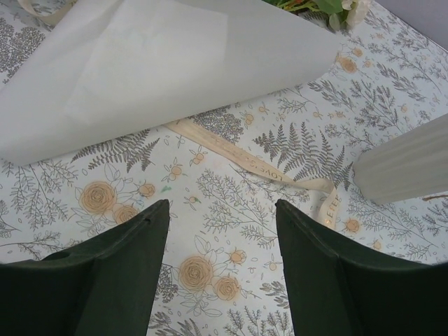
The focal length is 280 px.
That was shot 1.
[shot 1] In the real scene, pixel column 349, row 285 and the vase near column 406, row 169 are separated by 0.315m, point to point.
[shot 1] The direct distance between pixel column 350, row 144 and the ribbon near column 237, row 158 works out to 0.184m.
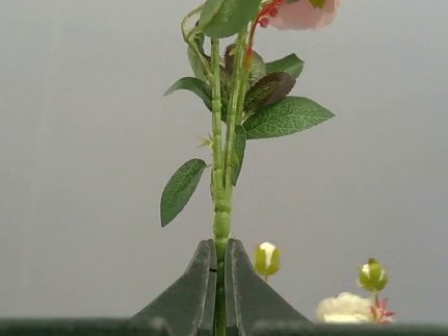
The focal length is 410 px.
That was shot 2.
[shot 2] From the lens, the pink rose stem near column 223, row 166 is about 0.156m away.
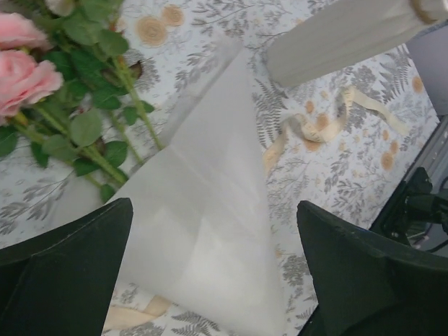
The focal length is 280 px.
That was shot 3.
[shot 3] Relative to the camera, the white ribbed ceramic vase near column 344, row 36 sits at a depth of 0.336m.
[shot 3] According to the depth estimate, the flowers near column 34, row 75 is 0.247m from the camera.
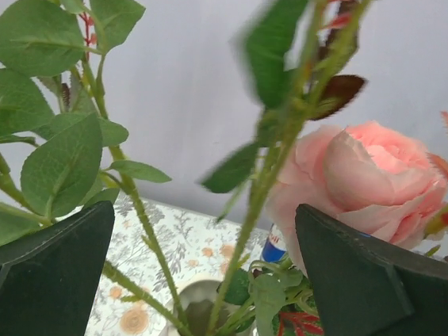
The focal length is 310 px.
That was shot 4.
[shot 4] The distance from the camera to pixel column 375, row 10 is 0.434m.
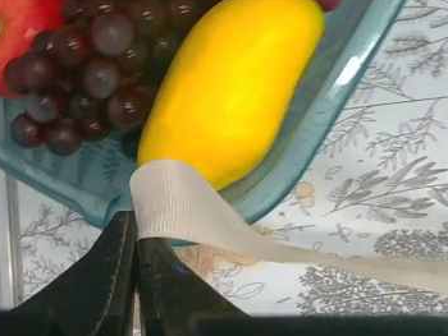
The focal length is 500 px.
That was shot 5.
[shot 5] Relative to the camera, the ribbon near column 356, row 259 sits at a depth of 0.332m.
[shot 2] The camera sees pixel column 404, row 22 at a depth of 0.617m.
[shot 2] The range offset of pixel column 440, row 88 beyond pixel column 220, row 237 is 0.456m.
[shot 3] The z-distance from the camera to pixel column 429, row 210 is 0.587m.
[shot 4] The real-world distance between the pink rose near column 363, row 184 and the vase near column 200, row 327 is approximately 0.181m.
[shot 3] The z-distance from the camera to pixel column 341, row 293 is 0.098m.
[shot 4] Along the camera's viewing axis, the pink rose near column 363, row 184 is 0.111m out.
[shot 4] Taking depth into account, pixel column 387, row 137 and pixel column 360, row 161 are 0.019m apart.
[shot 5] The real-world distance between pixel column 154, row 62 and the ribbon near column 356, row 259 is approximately 0.178m.
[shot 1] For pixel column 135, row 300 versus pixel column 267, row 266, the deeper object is pixel column 267, row 266.
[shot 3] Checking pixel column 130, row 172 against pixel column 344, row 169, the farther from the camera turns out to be pixel column 344, row 169.
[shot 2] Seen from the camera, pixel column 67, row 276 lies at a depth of 0.635m.
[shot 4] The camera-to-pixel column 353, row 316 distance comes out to 0.093m.
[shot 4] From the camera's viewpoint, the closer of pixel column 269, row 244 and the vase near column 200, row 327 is the vase near column 200, row 327.
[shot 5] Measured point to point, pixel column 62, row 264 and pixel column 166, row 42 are 0.181m apart.
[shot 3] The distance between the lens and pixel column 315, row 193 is 0.509m.
